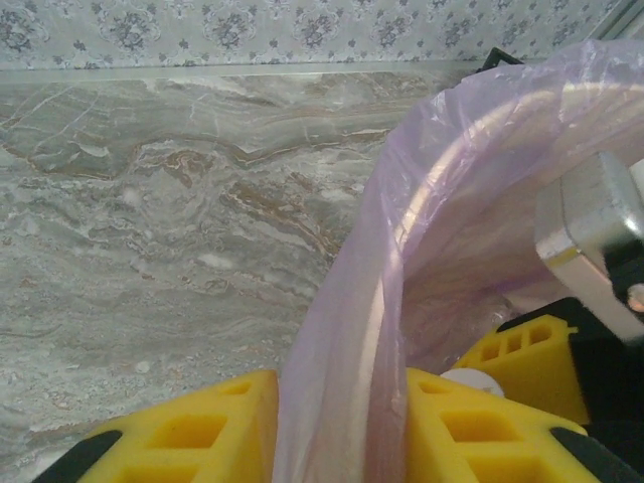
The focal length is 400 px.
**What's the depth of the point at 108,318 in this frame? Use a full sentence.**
Relative to the camera, the point at 108,318 sits at a depth of 344 mm.

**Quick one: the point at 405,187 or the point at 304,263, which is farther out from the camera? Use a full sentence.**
Given the point at 304,263 and the point at 405,187, the farther one from the lens is the point at 304,263.

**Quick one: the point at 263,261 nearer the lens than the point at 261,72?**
yes

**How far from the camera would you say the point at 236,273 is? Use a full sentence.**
Relative to the camera, the point at 236,273 sits at a depth of 389 mm.

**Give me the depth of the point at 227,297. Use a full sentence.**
Looking through the camera, the point at 227,297 is about 377 mm away.

